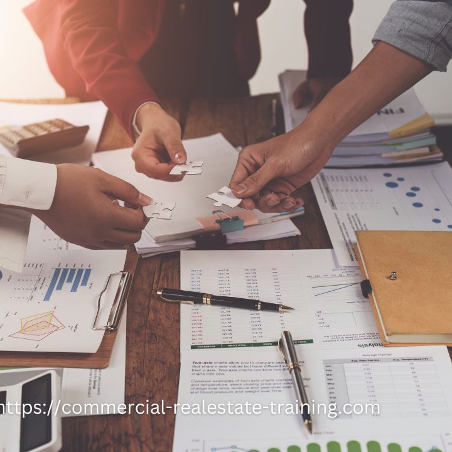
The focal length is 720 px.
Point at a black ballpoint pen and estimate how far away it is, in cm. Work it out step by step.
Position in the image: (216, 301)
Endpoints: (157, 292), (292, 309)
Size in the image = √((292 - 157)² + (309 - 292)²) = 136 px
Physical size ≈ 13.9 cm
Depth = focal length · physical size / size in the image = 720 · 13.9 / 136 = 73.6 cm
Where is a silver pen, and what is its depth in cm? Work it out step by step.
Position in the image: (295, 377)
Endpoints: (282, 331), (311, 434)
Size in the image = √((311 - 282)² + (434 - 331)²) = 107 px
Physical size ≈ 9.6 cm
Depth = focal length · physical size / size in the image = 720 · 9.6 / 107 = 64.6 cm
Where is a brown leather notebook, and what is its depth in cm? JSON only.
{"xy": [435, 290], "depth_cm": 70.3}
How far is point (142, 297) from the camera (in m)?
0.74
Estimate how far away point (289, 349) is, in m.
0.66
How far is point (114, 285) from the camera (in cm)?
74.1
